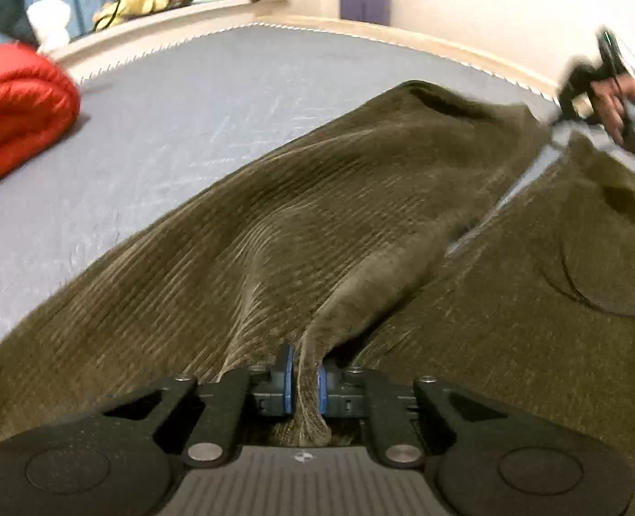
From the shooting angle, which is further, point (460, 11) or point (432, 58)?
point (460, 11)

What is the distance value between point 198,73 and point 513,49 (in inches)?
39.59

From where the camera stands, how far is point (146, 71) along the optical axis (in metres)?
0.71

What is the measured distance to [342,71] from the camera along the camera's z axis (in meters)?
0.58

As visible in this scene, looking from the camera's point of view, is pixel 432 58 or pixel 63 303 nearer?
pixel 63 303

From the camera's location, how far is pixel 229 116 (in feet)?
1.43

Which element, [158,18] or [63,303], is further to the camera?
[158,18]

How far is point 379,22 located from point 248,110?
957 millimetres

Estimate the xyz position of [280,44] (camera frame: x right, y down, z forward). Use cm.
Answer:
(-9.6, -58.4, 78.3)

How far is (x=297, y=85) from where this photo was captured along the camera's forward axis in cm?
52.1

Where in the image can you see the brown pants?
(338, 224)

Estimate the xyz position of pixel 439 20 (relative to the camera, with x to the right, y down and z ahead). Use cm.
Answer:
(45.7, -88.6, 96.3)

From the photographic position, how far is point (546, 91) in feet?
1.95

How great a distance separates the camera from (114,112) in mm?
513

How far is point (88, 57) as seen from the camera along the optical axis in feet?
2.45

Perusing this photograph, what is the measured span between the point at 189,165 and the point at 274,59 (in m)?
0.47

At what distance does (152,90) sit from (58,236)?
444 mm

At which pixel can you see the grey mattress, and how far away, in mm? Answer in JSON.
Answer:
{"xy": [157, 120], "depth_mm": 453}

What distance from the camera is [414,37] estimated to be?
2.503 feet
